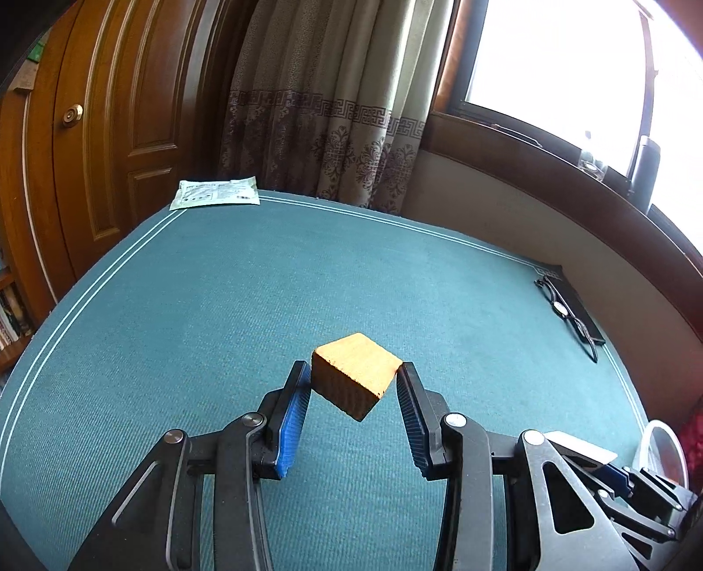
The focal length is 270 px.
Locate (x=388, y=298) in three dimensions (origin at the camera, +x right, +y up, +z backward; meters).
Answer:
(0.038, -0.001, -0.277)

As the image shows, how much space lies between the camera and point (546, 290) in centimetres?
38.7

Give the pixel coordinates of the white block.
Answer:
[580,448]

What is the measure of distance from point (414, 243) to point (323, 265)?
0.535 feet

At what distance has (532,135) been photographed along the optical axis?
464 mm

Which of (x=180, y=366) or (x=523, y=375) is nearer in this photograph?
(x=180, y=366)

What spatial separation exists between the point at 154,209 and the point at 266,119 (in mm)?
501

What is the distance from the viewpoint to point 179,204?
1.113 ft

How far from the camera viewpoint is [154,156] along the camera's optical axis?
62.8 centimetres

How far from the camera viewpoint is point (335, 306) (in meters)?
0.25

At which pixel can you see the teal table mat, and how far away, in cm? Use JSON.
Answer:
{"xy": [308, 281], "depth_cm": 27.0}

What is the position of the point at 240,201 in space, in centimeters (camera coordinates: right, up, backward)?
(-17.3, 14.9, -37.6)

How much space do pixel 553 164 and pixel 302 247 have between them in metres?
0.55

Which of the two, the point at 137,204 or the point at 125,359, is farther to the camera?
the point at 137,204

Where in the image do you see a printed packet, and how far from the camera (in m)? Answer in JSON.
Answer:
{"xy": [215, 193], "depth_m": 0.376}

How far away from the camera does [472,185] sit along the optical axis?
0.56m

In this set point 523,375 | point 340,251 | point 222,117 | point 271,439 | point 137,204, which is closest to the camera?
point 271,439

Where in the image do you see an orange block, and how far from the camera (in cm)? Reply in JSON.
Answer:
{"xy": [356, 377], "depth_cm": 9.1}

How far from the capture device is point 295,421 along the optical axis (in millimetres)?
86

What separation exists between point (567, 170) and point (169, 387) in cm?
71.4

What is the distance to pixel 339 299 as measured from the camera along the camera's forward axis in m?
0.26
